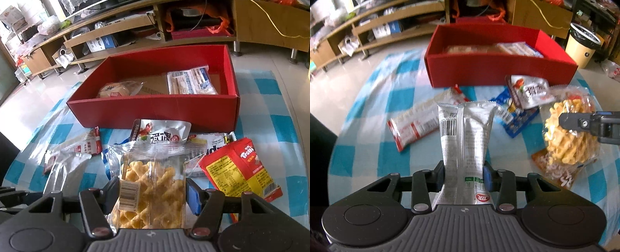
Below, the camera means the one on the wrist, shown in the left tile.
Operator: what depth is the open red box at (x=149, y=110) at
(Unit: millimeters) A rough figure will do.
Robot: Around 247 mm.
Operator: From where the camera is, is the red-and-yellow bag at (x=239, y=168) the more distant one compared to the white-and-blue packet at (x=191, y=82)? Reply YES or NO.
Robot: NO.
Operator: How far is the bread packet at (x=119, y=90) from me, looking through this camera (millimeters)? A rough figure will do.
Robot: Around 307 mm.
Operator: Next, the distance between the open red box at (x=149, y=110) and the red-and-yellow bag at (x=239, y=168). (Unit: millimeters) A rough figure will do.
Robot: Around 144 mm.
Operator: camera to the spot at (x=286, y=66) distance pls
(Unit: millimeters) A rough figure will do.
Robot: Around 718 mm.
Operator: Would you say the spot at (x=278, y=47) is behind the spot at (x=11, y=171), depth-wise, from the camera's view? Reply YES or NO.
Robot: YES.
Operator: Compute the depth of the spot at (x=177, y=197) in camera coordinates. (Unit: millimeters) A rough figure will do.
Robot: Around 118 mm.
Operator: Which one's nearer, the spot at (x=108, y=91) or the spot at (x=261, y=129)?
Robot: The spot at (x=261, y=129).
